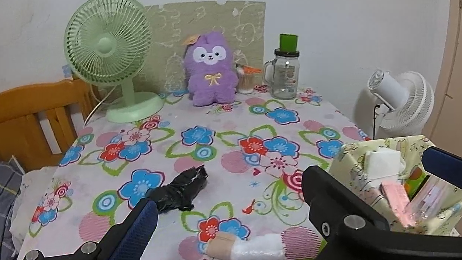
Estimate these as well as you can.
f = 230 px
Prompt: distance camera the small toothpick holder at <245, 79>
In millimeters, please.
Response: It's 662 mm away.

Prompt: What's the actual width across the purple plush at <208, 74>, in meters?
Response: Just about 0.130 m.

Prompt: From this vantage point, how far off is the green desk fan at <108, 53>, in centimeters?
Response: Its depth is about 39.8 cm.

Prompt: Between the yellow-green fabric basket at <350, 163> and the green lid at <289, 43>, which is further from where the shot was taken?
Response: The farther one is the green lid.

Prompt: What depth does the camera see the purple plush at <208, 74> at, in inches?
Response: Somewhere near 23.1 in.

